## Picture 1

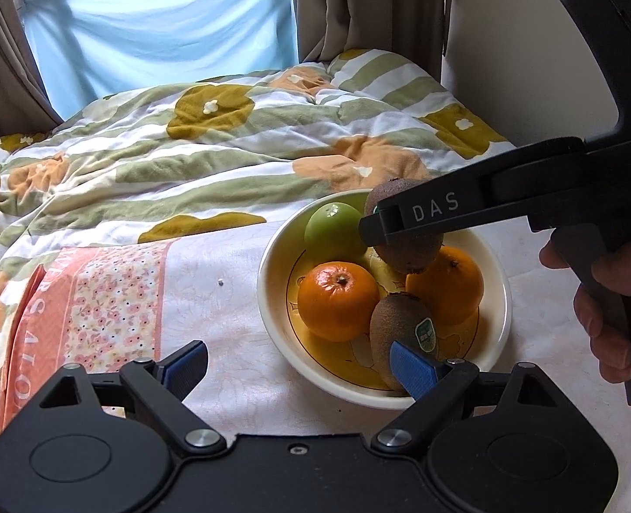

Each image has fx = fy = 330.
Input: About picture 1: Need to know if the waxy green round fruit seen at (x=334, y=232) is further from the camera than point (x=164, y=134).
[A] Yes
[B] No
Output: [B]
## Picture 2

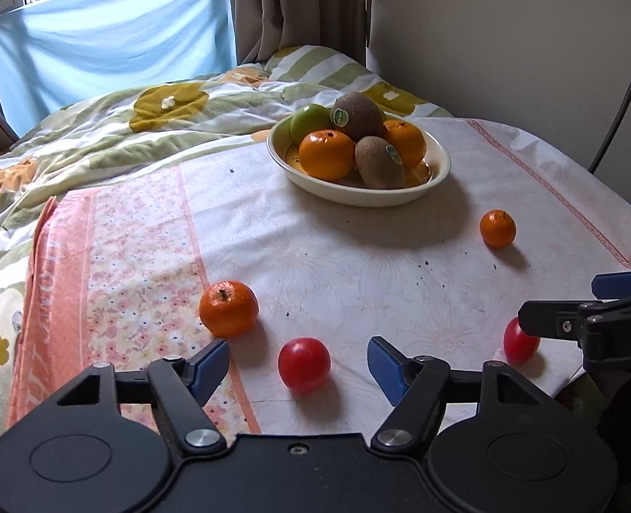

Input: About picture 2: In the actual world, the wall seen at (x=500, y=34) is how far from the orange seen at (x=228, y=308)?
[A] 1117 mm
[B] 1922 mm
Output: [A]
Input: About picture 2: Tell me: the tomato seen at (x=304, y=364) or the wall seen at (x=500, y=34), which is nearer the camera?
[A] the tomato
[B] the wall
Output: [A]
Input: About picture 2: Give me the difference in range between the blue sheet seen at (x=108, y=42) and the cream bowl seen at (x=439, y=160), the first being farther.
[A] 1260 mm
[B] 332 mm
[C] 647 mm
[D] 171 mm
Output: [C]
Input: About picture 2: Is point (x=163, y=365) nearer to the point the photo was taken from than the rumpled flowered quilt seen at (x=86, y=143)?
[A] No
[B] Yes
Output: [B]
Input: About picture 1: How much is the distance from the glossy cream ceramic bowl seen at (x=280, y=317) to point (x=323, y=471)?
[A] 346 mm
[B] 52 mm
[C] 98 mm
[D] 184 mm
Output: [D]
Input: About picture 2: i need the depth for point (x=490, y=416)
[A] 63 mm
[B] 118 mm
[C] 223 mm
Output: [A]
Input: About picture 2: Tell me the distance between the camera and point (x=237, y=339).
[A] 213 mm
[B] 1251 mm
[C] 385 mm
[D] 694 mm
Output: [A]
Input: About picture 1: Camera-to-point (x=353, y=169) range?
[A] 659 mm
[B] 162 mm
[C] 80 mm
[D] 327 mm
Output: [A]
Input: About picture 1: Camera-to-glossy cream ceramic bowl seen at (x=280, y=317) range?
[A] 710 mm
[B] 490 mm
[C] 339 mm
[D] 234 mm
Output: [D]
